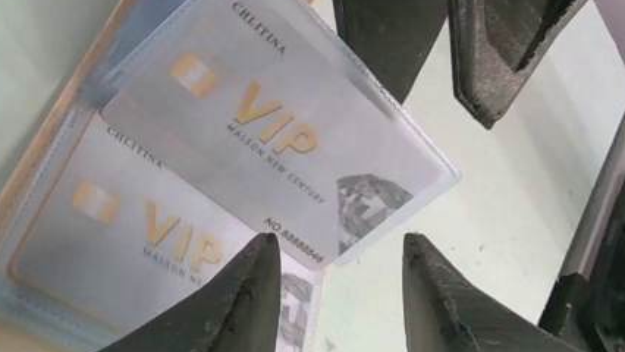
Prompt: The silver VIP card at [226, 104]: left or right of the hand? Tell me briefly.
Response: Hmm, left.

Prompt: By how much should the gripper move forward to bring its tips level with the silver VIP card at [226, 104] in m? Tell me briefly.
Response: Estimated 0.041m.

